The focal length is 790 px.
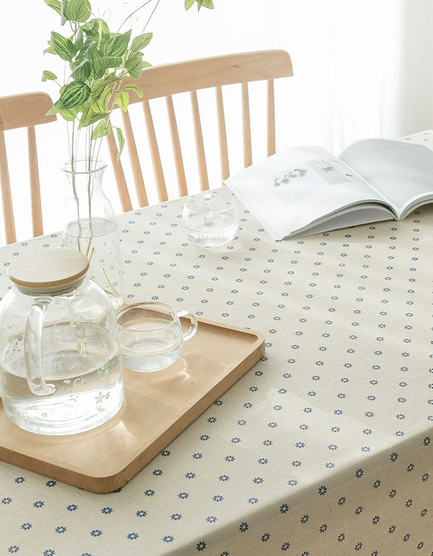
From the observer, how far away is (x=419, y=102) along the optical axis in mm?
2906

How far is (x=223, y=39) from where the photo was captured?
244 cm

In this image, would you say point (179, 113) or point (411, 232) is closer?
point (411, 232)

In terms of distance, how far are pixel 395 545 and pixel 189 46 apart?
187 centimetres

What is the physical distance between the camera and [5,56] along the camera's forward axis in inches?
84.3

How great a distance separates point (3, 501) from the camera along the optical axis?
745mm

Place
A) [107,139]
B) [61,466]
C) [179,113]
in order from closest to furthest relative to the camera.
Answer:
1. [61,466]
2. [107,139]
3. [179,113]

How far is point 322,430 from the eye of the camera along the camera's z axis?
2.68 ft

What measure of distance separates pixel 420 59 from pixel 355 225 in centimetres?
180

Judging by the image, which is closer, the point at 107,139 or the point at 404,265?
the point at 404,265

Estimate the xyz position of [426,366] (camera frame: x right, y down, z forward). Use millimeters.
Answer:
(244, 103, 914)

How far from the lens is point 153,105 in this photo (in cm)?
258

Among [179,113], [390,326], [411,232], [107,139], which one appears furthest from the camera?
[179,113]

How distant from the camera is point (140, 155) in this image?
2.45 metres

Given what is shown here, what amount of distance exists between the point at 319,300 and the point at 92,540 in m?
0.49

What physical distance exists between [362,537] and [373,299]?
365 mm

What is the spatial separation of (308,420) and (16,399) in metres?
0.30

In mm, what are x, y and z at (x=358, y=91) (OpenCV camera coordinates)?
(509, -665, 2796)

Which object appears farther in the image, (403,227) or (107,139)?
(107,139)

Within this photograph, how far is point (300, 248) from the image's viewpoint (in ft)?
4.00

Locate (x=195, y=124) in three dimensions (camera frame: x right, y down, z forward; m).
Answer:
(-0.04, -0.32, 1.64)

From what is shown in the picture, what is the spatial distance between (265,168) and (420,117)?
1.67 m

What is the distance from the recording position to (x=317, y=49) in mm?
2622
